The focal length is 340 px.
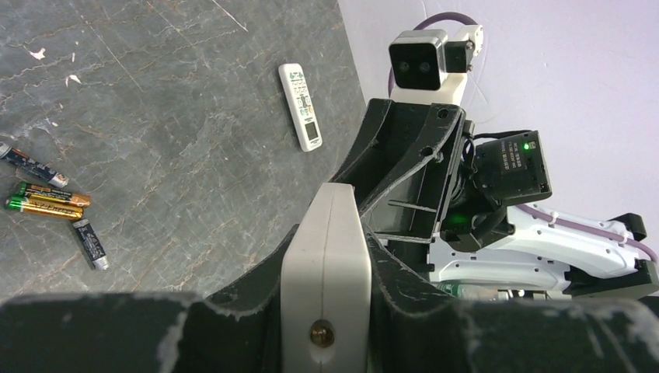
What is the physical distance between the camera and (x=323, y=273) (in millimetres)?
70

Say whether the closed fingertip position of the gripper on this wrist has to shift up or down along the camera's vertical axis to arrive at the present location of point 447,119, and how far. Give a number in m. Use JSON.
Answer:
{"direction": "up", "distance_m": 0.066}

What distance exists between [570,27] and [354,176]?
0.630 m

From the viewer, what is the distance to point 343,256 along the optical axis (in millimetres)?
73

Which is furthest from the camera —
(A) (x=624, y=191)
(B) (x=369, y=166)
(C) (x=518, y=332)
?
(A) (x=624, y=191)

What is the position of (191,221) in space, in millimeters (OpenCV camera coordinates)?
(-147, 35, 342)

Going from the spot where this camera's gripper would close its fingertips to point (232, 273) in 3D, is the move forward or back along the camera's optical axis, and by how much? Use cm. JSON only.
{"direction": "back", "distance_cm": 6.0}

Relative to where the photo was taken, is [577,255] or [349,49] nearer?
[577,255]

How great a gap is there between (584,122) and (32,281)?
84.5 cm

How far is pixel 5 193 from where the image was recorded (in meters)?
0.222

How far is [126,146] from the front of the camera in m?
0.294

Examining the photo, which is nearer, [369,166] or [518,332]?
[518,332]

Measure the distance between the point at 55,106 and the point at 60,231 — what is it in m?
0.094

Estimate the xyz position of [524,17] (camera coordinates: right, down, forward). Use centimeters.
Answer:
(36.2, -32.4, 63.3)

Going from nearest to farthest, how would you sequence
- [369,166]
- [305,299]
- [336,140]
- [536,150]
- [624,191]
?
[305,299], [369,166], [536,150], [336,140], [624,191]

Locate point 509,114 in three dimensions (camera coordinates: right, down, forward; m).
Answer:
(0.369, -0.154, 0.705)

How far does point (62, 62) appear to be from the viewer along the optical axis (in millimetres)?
259

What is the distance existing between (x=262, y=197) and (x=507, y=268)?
0.364 metres

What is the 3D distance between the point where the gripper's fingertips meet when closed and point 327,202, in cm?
2.3

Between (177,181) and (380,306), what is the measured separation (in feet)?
1.013

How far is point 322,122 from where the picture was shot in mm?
597

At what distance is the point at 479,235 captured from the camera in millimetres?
343

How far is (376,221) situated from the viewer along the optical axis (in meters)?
0.209

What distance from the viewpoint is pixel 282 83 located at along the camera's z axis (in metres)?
0.490

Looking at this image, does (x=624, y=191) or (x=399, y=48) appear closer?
(x=399, y=48)

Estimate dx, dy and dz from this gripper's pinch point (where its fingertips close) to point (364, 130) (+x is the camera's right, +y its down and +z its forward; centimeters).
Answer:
(2.5, -6.3, 11.4)

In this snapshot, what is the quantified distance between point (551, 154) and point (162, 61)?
0.730 meters
